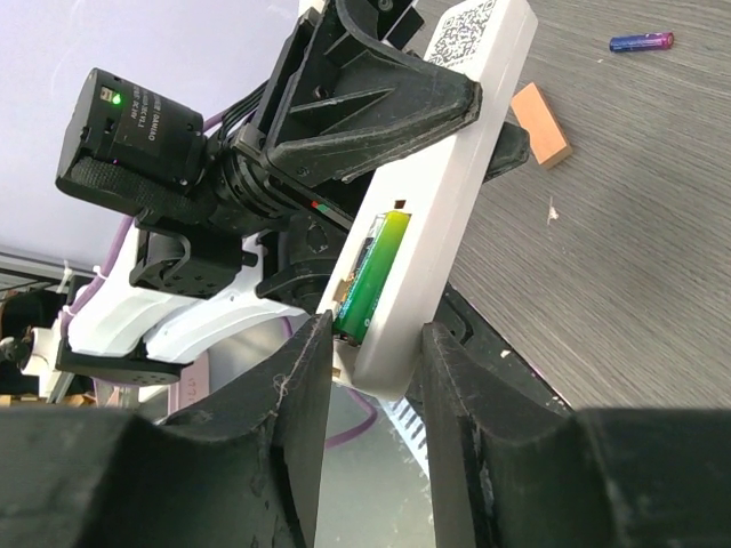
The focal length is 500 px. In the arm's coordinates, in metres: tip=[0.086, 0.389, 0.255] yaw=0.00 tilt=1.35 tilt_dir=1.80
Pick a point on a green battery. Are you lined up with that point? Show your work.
Green battery: pixel (382, 244)
Spot straight below the gripper: (653, 402)
Gap right in the image: about 0.005 m (measured parallel to the ground, though from here the point appears left of the landing spot)
Gap up in the image: about 0.026 m
Image right, in the arm's axes = (cos(yaw), sin(yaw)) = (cos(0.00), sin(0.00)) = (1.000, 0.000)
Image up, in the arm's axes = (-sin(yaw), cos(yaw)) = (0.000, 1.000)
Move = gap right * image right + gap up * image up = 0.005 * (1.000, 0.000) + 0.026 * (0.000, 1.000) = (0.005, 0.026) m
New position = tip + move = (0.086, 0.389) + (0.005, 0.026) = (0.091, 0.415) m
Distance to move = sqrt(0.005^2 + 0.026^2) = 0.026 m
Lined up (within 0.02 m)? 0.026 >= 0.02, so no
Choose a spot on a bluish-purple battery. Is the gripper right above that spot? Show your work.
Bluish-purple battery: pixel (657, 40)
Spot straight below the gripper: (653, 402)
Gap right in the image: about 0.054 m
Gap up in the image: about 0.248 m
Image right, in the arm's axes = (cos(yaw), sin(yaw)) = (cos(0.00), sin(0.00)) = (1.000, 0.000)
Image up, in the arm's axes = (-sin(yaw), cos(yaw)) = (0.000, 1.000)
Move = gap right * image right + gap up * image up = 0.054 * (1.000, 0.000) + 0.248 * (0.000, 1.000) = (0.054, 0.248) m
New position = tip + move = (0.086, 0.389) + (0.054, 0.248) = (0.140, 0.637) m
Distance to move = sqrt(0.054^2 + 0.248^2) = 0.254 m
Lined up (within 0.02 m)? 0.254 >= 0.02, so no
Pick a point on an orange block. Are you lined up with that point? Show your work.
Orange block: pixel (530, 107)
Spot straight below the gripper: (653, 402)
Gap right in the image: about -0.044 m
Gap up in the image: about 0.241 m
Image right, in the arm's axes = (cos(yaw), sin(yaw)) = (cos(0.00), sin(0.00)) = (1.000, 0.000)
Image up, in the arm's axes = (-sin(yaw), cos(yaw)) = (0.000, 1.000)
Move = gap right * image right + gap up * image up = -0.044 * (1.000, 0.000) + 0.241 * (0.000, 1.000) = (-0.044, 0.241) m
New position = tip + move = (0.086, 0.389) + (-0.044, 0.241) = (0.042, 0.630) m
Distance to move = sqrt((-0.044)^2 + 0.241^2) = 0.245 m
Lined up (within 0.02 m)? 0.245 >= 0.02, so no
